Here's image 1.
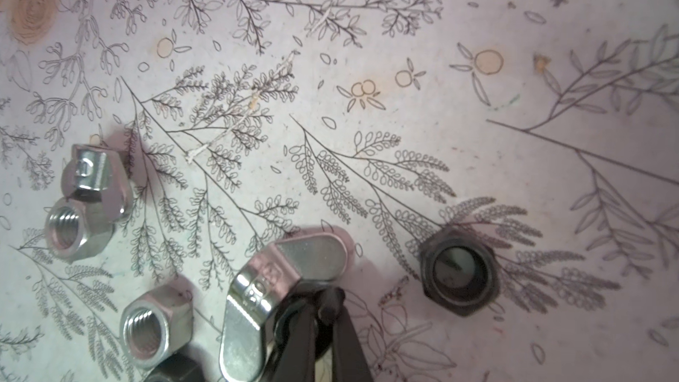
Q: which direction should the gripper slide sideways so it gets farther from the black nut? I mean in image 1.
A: Left
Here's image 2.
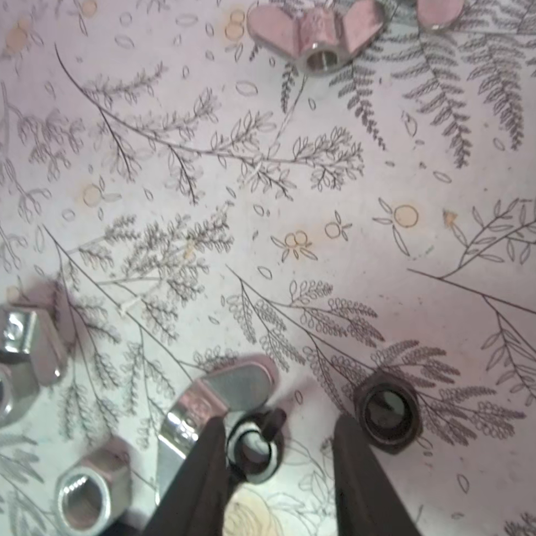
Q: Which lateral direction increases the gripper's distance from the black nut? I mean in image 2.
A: Left
